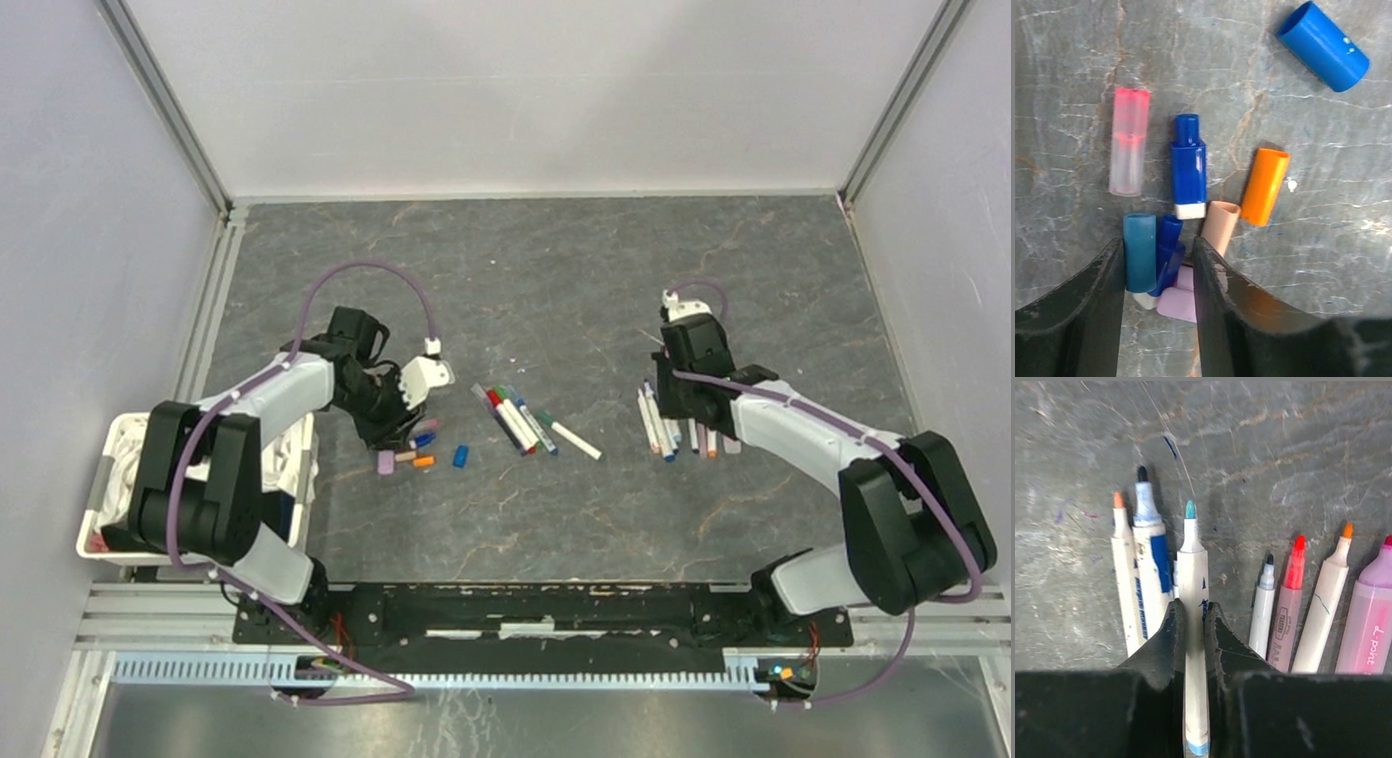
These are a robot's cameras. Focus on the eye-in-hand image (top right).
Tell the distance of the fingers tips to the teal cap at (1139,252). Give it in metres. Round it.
approximately 0.01 metres

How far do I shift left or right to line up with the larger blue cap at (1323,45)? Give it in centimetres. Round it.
6 centimetres right

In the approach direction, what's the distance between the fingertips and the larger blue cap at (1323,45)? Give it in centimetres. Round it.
approximately 3 centimetres

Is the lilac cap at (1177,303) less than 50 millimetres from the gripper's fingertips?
yes

